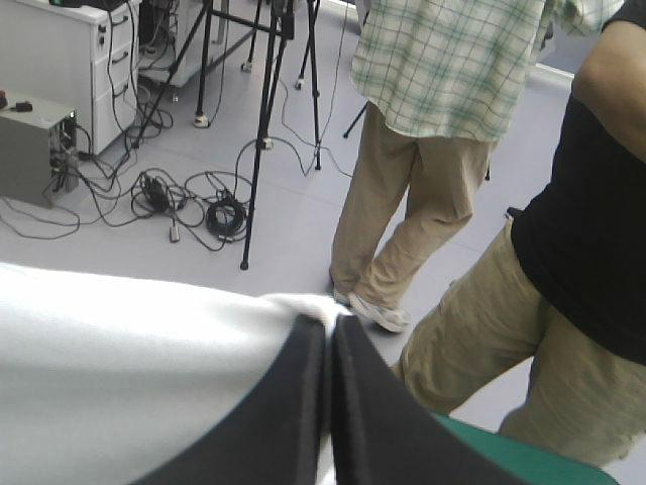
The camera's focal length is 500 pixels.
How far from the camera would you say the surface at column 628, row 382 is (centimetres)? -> 65.8 centimetres
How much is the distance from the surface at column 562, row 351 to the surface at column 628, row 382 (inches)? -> 3.5 inches
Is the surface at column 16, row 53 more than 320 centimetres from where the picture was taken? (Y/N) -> N
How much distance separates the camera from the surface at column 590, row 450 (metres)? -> 0.728 metres
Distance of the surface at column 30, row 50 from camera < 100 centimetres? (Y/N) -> N
